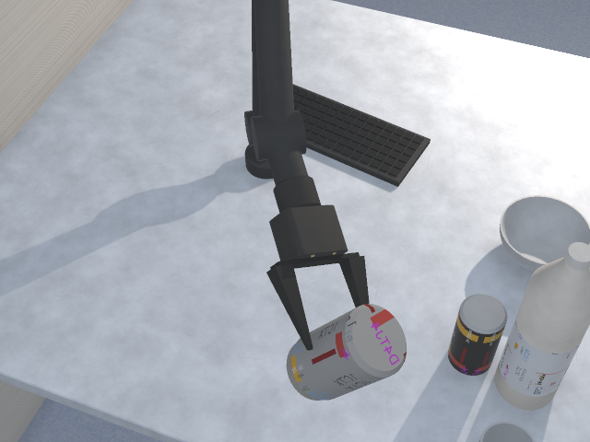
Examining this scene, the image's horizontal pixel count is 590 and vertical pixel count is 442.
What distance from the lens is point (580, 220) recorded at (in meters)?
1.340

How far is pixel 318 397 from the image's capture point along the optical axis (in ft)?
3.368

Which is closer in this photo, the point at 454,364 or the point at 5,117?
the point at 454,364

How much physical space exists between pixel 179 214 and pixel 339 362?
55.6 cm

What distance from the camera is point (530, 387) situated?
44.55 inches

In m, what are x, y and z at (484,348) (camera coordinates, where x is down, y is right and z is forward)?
(0.178, 0.265, 1.152)

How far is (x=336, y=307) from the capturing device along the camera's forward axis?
1293 mm

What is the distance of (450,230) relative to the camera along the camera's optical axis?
139.4 centimetres

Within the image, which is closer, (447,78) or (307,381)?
(307,381)

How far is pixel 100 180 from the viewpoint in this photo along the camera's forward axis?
146.9 centimetres

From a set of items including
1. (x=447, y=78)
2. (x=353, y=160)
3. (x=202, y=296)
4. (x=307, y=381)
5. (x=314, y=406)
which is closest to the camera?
(x=307, y=381)

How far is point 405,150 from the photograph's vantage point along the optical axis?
4.900ft

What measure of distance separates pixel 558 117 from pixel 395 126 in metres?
0.319

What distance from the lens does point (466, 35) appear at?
5.707 ft

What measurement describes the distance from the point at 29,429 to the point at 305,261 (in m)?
1.164

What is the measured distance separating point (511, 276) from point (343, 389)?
46.3cm

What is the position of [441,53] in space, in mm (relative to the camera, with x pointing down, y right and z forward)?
(-345, 301, 1700)
